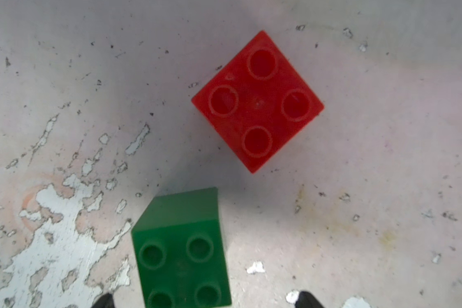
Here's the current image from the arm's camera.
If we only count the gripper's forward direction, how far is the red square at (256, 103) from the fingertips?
2.5 cm.

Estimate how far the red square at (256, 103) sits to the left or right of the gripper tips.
1.7 cm to the right.

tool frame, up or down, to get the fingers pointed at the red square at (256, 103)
Up.

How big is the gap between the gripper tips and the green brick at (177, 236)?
2.1 cm.

